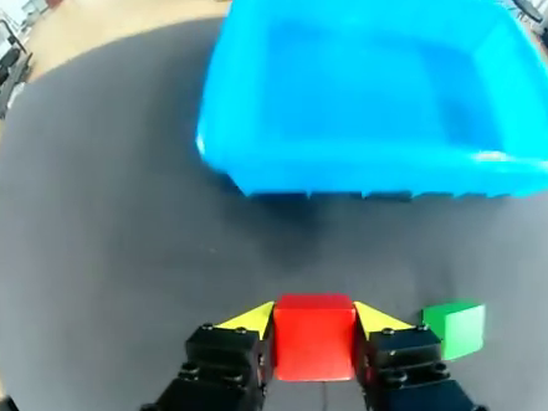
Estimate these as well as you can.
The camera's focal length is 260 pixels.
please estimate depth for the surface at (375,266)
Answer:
about 5.8 inches
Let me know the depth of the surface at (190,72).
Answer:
about 7.6 inches
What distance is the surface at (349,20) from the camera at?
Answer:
about 6.8 inches
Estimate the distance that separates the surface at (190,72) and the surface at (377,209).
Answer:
about 7.1 inches
